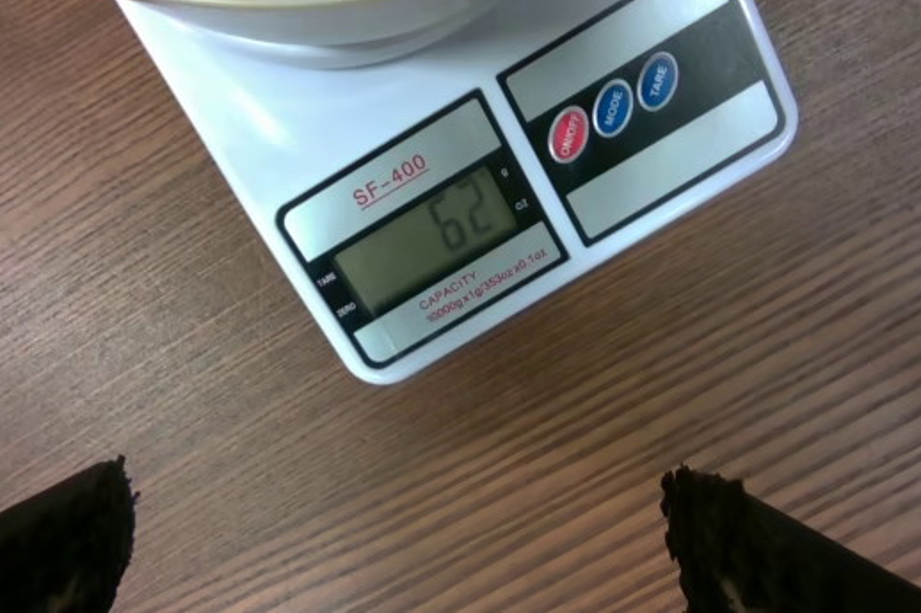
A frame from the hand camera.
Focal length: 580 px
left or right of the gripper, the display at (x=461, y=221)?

Pretty sure it's right.

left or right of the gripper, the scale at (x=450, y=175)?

Pretty sure it's right.

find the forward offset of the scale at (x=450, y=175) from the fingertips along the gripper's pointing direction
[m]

Close to 0.090 metres.

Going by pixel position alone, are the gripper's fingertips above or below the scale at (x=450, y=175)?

In the camera image, the gripper's fingertips are below the scale at (x=450, y=175).

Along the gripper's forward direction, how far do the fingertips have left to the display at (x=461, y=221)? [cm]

Still 8.6 centimetres.

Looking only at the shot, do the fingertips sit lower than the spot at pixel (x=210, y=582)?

No.

